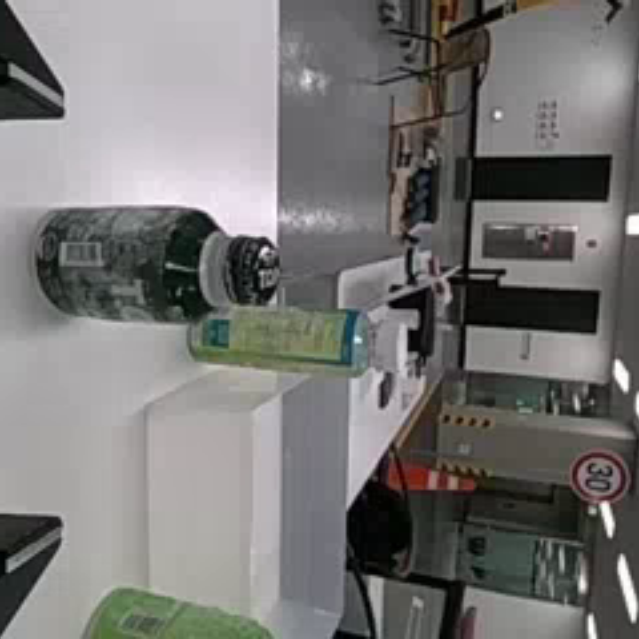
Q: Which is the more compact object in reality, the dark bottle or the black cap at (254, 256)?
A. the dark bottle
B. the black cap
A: B
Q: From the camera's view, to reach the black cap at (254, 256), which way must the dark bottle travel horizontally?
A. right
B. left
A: A
